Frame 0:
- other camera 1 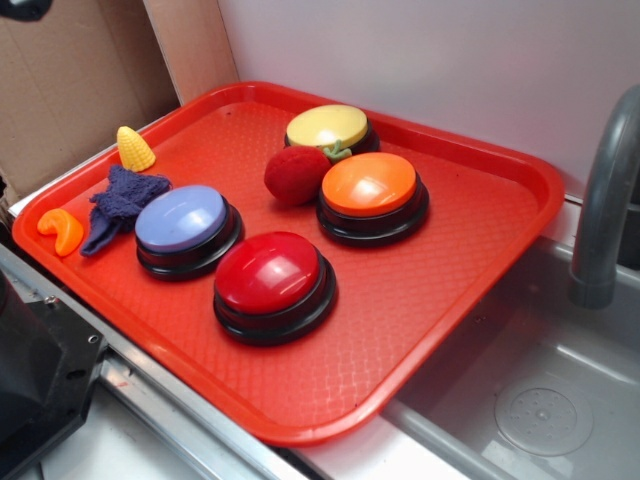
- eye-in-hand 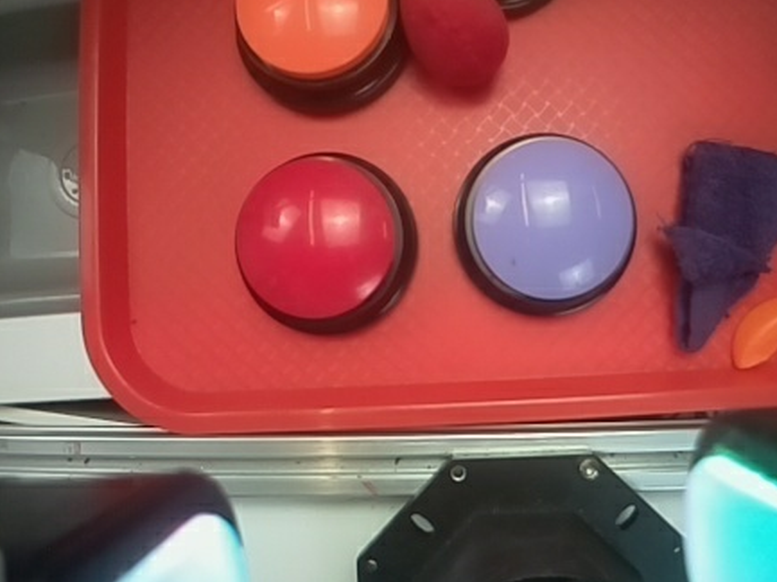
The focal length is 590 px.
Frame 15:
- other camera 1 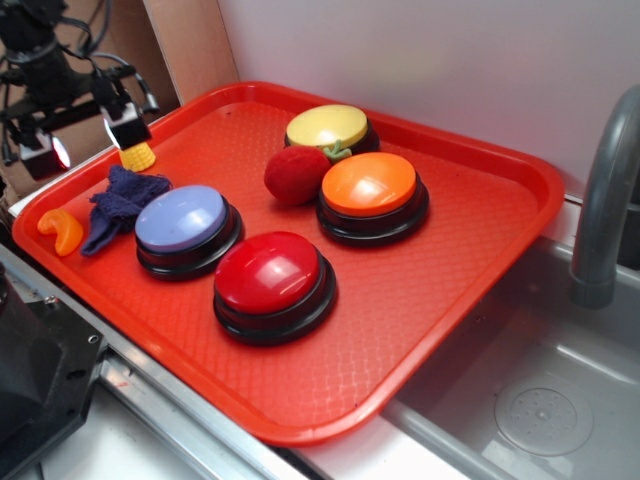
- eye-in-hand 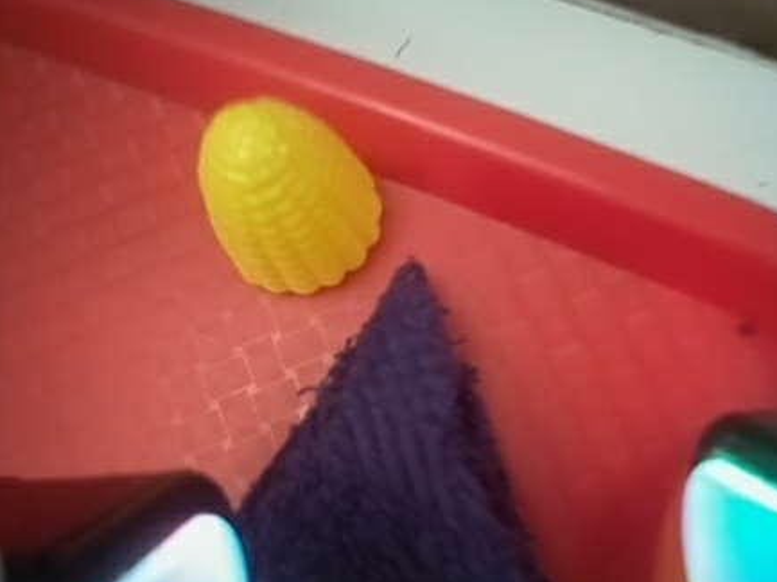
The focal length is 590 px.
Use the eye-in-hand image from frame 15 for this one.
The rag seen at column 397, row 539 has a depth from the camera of 10 cm.
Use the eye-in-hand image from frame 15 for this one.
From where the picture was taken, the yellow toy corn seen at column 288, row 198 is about 9 cm away.
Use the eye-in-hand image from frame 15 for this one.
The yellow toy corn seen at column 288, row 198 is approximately 3 cm in width.
